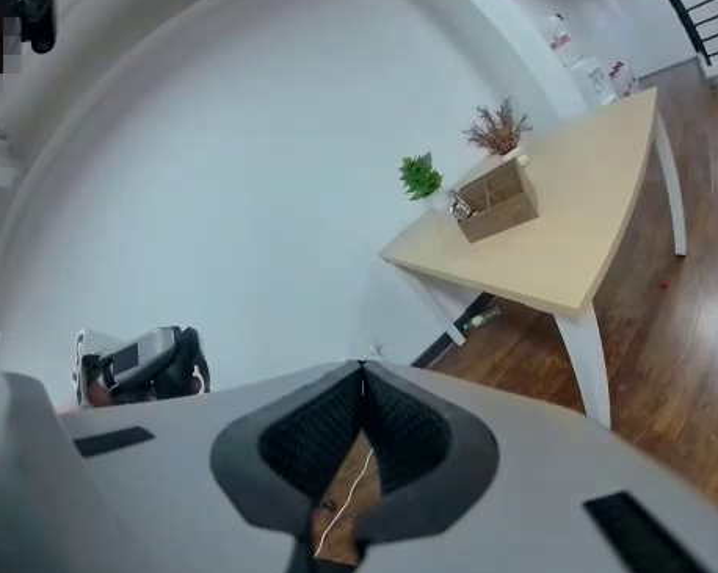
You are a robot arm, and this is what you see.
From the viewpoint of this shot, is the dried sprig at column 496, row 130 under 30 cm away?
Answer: nope
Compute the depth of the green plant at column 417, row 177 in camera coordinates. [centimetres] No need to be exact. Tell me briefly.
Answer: Somewhere near 95 cm.
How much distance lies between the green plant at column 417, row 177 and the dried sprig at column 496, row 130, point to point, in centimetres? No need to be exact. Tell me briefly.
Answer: ~39 cm
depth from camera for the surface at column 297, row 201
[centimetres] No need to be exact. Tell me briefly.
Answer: Looks like 110 cm.
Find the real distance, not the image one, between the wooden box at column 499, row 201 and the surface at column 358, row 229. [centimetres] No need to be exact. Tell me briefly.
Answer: approx 76 cm
